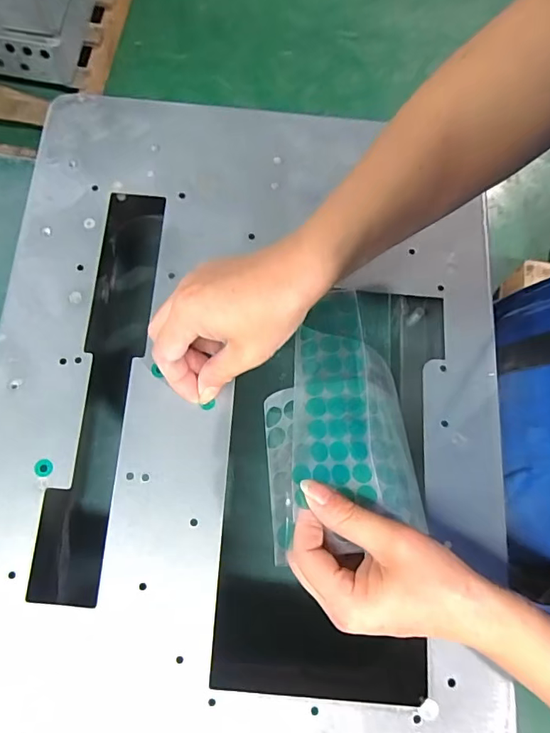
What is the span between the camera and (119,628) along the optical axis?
246 millimetres

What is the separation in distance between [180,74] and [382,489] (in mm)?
1642

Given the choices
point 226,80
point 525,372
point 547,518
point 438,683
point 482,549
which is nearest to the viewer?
point 438,683

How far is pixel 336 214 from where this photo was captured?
0.263 metres

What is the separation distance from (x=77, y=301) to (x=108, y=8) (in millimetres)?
1569

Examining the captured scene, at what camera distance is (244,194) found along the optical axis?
0.372 m

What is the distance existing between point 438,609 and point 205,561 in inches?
5.24

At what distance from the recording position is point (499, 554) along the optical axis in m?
0.292

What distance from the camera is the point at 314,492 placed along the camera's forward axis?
0.242 m

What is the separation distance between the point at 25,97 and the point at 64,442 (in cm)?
142.7

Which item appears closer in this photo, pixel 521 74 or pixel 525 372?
pixel 521 74

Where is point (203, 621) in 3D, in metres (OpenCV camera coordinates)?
(-0.043, 0.154, 0.254)

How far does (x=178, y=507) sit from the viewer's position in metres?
0.277

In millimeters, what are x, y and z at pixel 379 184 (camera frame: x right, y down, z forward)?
(53, -92, 263)

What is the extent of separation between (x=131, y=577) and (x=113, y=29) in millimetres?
1700

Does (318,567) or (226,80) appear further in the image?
(226,80)

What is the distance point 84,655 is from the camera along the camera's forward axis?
240mm

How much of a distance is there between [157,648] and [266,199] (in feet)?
1.057

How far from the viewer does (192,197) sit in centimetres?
36.5

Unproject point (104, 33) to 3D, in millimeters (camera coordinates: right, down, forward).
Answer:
(-513, -962, 1463)

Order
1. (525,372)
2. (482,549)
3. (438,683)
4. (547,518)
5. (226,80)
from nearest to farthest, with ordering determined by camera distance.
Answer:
(438,683) < (482,549) < (547,518) < (525,372) < (226,80)

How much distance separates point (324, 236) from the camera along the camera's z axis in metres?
0.260

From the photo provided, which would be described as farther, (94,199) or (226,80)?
(226,80)
